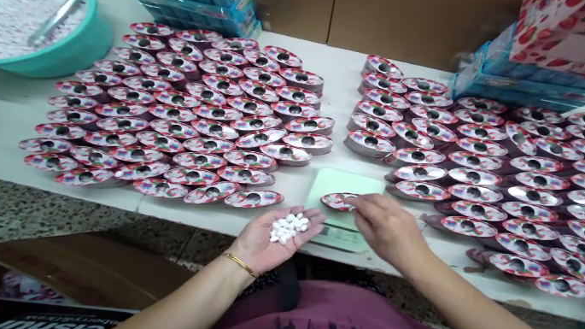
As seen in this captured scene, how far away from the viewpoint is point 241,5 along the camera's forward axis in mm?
495

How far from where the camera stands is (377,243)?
0.304 metres

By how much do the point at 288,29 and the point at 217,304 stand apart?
661 mm

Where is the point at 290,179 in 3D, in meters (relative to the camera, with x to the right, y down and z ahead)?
(0.001, 0.037, 0.532)

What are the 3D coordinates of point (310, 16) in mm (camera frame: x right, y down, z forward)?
(41, -402, 533)

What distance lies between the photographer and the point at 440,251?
0.484 m

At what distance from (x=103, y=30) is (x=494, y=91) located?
79.9 centimetres

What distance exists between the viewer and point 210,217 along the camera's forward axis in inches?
20.67

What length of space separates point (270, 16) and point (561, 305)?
91.5 centimetres

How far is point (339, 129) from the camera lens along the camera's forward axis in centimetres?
55.3

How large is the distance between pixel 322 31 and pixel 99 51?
1.588 ft

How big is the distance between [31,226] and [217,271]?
1498mm

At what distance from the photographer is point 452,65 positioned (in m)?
0.528

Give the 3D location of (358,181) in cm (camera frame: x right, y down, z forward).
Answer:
(12.3, 4.1, 48.5)

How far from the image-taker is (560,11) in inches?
10.98

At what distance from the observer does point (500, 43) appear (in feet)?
1.293

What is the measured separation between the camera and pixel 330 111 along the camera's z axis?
0.572 metres
